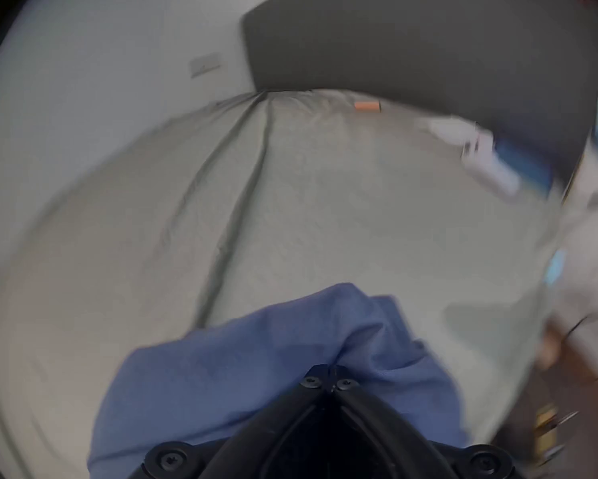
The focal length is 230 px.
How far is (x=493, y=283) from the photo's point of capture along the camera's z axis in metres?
0.170

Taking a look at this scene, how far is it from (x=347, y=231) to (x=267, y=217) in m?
0.096

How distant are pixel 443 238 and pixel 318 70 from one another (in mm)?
859

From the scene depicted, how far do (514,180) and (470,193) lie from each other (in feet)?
0.338

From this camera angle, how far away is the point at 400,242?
21.9cm

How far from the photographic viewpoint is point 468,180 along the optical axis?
0.947 ft

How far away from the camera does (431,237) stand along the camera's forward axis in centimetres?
21.8

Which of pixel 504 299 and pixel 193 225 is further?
pixel 193 225

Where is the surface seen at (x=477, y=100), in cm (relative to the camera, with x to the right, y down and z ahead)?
(40.9, -36.0, 37.4)

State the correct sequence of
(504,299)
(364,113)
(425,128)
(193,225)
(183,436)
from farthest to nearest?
(364,113) → (425,128) → (193,225) → (504,299) → (183,436)

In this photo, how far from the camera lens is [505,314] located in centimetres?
14.6

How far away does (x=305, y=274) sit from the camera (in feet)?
0.681

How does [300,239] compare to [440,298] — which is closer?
[440,298]

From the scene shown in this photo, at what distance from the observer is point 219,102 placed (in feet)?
3.164

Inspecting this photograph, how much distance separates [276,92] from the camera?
34.86 inches

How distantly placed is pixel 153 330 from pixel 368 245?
9.02 inches

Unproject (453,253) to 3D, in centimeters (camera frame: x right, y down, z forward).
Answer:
(16.0, 1.1, 20.1)

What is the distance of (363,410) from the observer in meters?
0.063

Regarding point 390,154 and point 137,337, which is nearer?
point 137,337

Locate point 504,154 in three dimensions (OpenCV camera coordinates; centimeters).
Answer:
(44.5, -21.1, 34.8)

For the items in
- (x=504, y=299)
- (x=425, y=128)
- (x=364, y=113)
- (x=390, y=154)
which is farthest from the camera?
(x=364, y=113)

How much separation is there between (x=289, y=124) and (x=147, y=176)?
1.118 feet

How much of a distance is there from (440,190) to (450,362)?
23.4cm
